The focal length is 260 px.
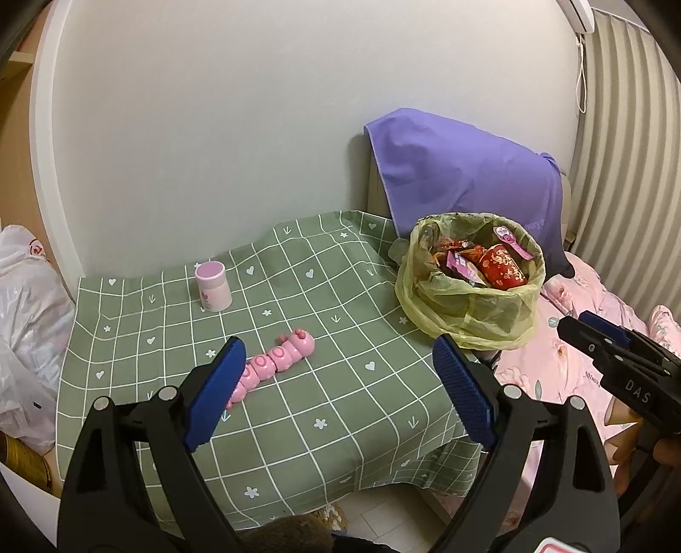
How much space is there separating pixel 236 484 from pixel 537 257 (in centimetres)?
50.2

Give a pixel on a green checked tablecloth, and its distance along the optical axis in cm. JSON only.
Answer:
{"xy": [324, 409], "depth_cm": 26.6}

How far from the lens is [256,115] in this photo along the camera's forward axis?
1.183 feet

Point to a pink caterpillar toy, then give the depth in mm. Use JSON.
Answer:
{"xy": [277, 366], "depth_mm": 293}

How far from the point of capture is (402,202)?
0.486 meters

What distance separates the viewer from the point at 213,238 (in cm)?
44.1

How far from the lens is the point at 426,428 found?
269mm

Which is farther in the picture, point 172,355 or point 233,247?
point 233,247

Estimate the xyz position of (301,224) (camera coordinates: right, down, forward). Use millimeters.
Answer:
(-65, -89, 477)

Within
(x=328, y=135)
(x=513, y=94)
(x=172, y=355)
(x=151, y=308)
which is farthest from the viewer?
(x=513, y=94)

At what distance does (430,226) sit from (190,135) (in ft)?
1.383

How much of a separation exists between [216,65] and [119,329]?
44.8 cm

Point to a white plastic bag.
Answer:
[30,323]

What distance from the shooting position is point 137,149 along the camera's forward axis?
0.289 m

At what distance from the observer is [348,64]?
368mm

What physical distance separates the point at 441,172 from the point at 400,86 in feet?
0.680

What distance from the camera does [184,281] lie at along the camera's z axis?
0.411 m

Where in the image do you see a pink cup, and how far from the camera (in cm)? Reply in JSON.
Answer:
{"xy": [213, 287], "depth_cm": 35.7}

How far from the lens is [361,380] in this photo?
0.987ft

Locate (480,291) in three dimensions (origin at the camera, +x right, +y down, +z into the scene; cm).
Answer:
(18.1, 2.3, 29.3)
